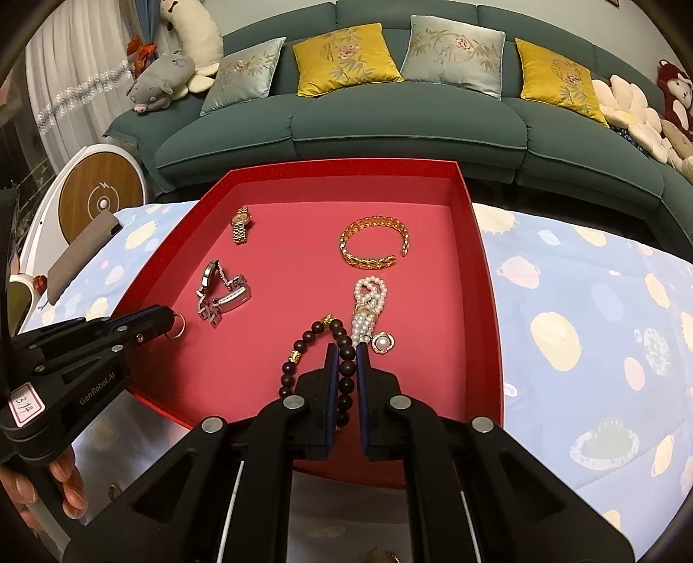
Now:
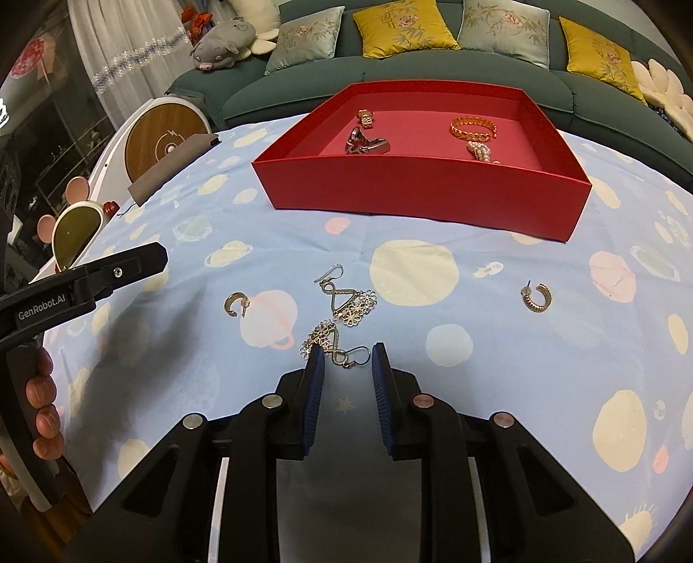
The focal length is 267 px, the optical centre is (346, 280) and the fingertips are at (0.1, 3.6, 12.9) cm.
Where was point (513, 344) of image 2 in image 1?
out of view
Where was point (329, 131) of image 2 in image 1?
[200, 246]
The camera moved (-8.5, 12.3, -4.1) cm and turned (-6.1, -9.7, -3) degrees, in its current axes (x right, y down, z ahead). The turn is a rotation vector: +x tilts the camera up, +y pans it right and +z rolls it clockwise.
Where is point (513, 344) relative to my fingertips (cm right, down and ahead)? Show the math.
Match in image 1: out of view, so can't triangulate
Estimated depth ≈ 11.4 cm
Right of the camera ≈ 8.4 cm
Down from the camera ≈ 3.2 cm
Offset = (right, down, depth) − fingertips = (8.4, 3.2, 11.4) − (0.1, 3.6, 12.9) = (8.3, -0.4, -1.5) cm
Between the fingers? no
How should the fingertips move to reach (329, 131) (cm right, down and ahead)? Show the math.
Match in image 1: (200, 246)
Lens distortion: too large to triangulate
Estimated depth ≈ 28.1 cm
Right of the camera ≈ -2.0 cm
Down from the camera ≈ -17.7 cm
Offset = (right, down, depth) − fingertips = (-2.0, -17.7, 28.1) − (0.1, 3.6, 12.9) = (-2.1, -21.3, 15.2) cm
Between the fingers? no
